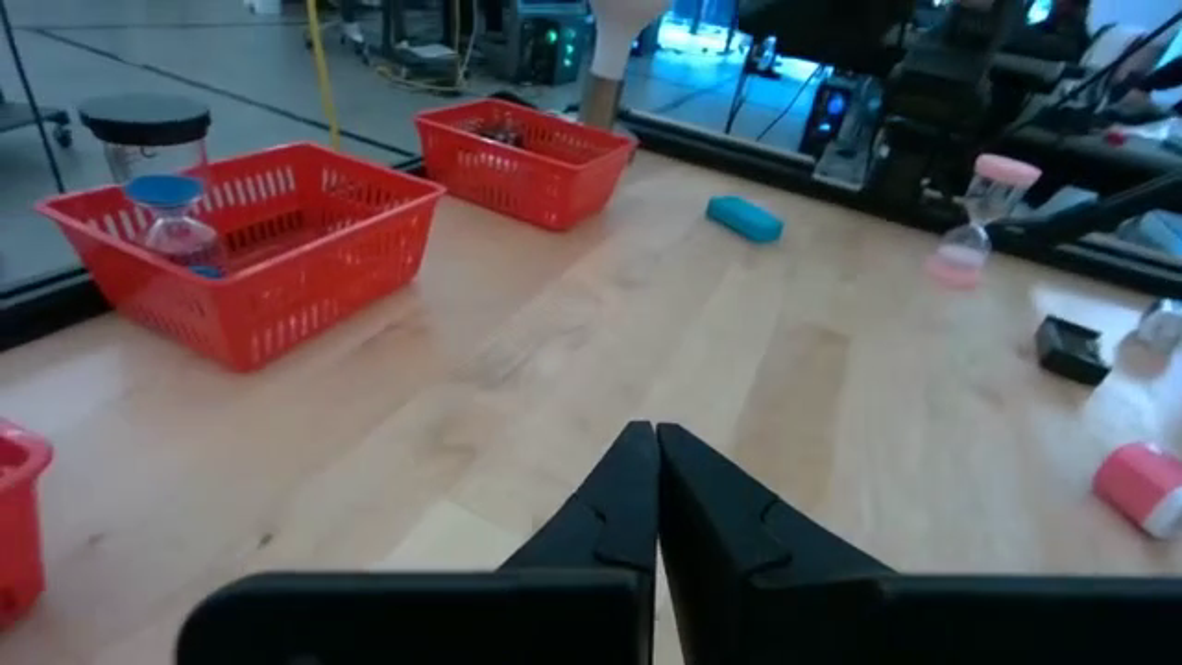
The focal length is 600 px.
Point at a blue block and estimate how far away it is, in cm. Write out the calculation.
Location: (732, 211)
Edge pixels: (711, 200), (780, 238)
Apparent size = sqrt((780 - 711)**2 + (238 - 200)**2) = 79 px
Actual size ~ 6.9 cm
Depth = focal length * actual size / apparent size = 600 * 6.9 / 79 = 52.4 cm
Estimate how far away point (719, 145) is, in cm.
68.4
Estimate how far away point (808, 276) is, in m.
0.47
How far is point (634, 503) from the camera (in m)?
0.07
